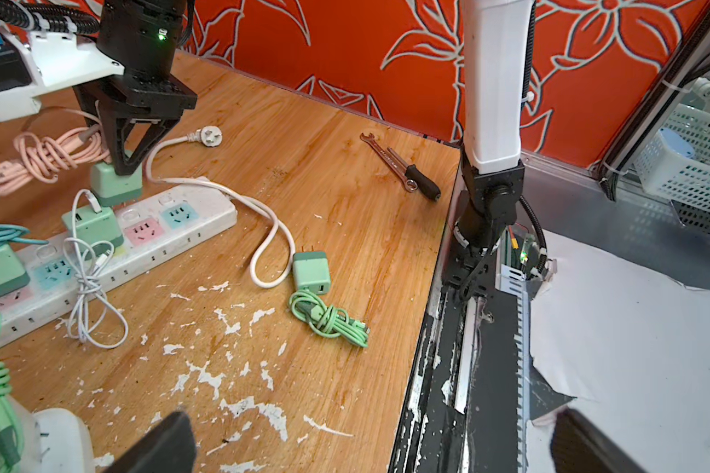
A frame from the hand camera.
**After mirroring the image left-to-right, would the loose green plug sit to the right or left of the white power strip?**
left

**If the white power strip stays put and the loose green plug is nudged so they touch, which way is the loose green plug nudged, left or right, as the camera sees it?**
left

